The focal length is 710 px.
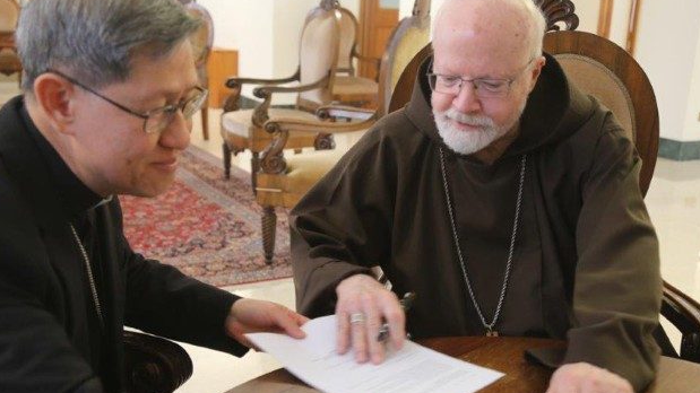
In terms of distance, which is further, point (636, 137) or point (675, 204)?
point (675, 204)

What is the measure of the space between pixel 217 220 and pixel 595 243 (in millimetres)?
3229

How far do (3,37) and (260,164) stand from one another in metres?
6.59

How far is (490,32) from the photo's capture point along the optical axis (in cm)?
150

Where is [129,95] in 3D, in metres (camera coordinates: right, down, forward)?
(-0.30, -0.14, 0.97)

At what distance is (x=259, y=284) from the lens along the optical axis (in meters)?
3.42

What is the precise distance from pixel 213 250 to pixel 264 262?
338 mm

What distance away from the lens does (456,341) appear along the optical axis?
52.1 inches

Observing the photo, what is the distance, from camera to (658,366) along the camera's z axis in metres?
1.22

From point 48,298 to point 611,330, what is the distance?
88 centimetres

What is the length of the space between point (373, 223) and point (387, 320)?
1.64 ft

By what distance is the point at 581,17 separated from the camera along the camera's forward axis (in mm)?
7246

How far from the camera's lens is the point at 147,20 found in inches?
37.1

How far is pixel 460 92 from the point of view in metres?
1.55

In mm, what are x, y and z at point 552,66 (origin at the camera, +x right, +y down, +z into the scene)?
(471, -304, 1662)

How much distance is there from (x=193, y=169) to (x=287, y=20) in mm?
3027

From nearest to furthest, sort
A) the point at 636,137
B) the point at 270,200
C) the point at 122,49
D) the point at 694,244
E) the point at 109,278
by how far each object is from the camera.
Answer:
the point at 122,49, the point at 109,278, the point at 636,137, the point at 270,200, the point at 694,244

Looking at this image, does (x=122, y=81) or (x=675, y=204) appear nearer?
(x=122, y=81)

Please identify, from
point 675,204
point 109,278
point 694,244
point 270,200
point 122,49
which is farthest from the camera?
point 675,204

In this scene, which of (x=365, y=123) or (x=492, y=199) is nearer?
(x=492, y=199)

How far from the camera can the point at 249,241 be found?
13.2 feet

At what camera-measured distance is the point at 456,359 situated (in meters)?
1.22

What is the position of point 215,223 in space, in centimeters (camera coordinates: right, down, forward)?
(-82, 16, 433)
